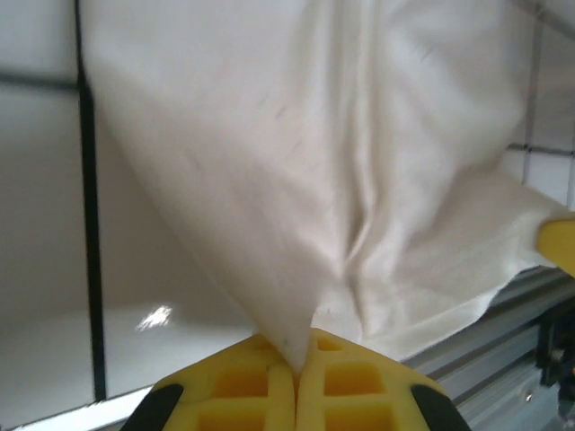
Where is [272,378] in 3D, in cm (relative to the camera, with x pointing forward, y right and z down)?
(6.7, -0.2, 3.0)

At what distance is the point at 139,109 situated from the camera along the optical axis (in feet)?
0.355

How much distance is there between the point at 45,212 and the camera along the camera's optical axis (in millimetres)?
99

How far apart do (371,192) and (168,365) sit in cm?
11.2

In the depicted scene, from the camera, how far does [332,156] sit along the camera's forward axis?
0.151 meters

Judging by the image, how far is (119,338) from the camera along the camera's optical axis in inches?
4.49

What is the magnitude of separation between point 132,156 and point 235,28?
0.188ft

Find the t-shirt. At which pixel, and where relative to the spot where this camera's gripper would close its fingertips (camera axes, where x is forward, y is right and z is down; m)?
(314, 135), offset (0.050, 0.010, -0.067)

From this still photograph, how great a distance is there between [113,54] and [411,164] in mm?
140

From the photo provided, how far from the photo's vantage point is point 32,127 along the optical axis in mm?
95

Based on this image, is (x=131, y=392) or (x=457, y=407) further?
(x=457, y=407)

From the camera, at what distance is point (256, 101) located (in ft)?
0.423

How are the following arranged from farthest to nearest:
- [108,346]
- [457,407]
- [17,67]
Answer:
[457,407] > [108,346] > [17,67]

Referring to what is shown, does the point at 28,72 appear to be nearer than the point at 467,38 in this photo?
Yes

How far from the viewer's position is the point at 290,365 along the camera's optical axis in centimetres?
7.1

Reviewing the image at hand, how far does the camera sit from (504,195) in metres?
0.189

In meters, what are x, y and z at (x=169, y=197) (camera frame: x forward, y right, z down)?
(0.117, -0.038, -0.007)
